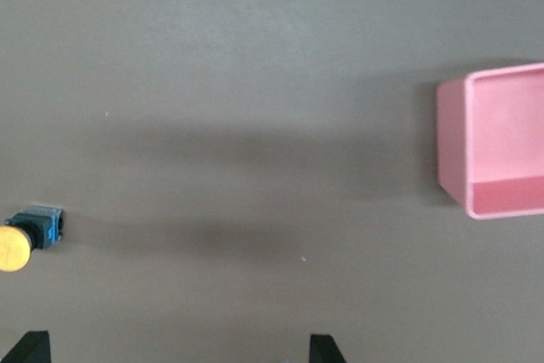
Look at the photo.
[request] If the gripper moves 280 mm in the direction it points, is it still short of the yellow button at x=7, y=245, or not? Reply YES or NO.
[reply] NO
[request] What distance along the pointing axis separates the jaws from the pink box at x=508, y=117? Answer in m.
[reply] Around 0.223 m
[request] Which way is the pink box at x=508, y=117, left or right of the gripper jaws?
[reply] Right
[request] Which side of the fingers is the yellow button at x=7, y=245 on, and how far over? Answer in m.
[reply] Left by 0.156 m
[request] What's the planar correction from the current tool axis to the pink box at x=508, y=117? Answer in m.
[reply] Right by 0.268 m, up by 0.092 m
